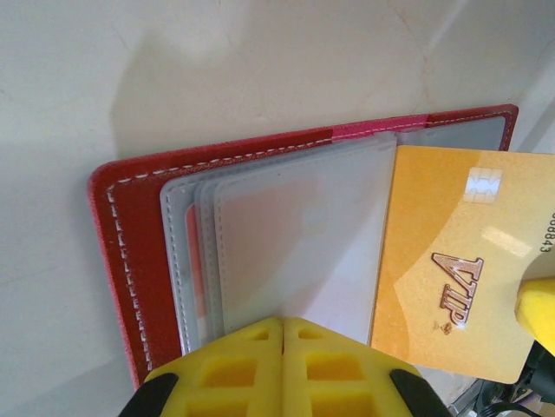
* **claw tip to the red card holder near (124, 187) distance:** 2.3 in.
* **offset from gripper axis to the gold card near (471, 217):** 2.2 in to the right, then 1.0 in up.
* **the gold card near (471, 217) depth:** 4.0 in.
